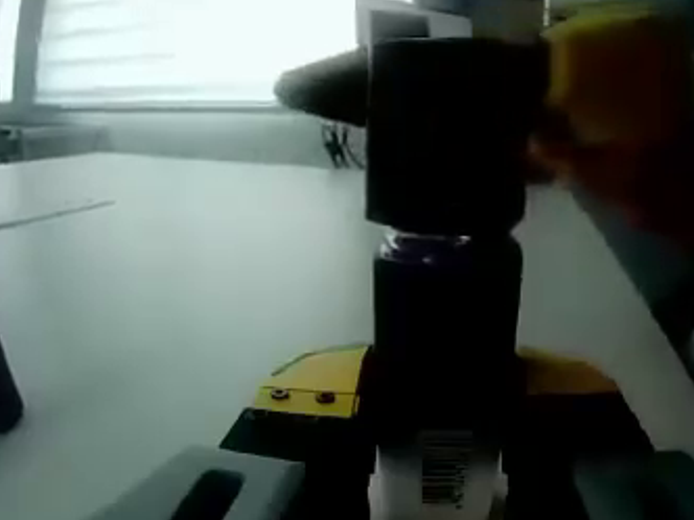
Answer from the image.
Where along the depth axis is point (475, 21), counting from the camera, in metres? About 0.936 m.
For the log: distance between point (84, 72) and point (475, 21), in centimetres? About 151.8 cm apart.
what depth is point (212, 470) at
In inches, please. Roughly 2.8 in from the viewpoint.
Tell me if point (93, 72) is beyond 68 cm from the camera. yes
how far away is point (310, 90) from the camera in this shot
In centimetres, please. Roughly 9.4 cm.
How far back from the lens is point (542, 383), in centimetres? About 9.1 cm.
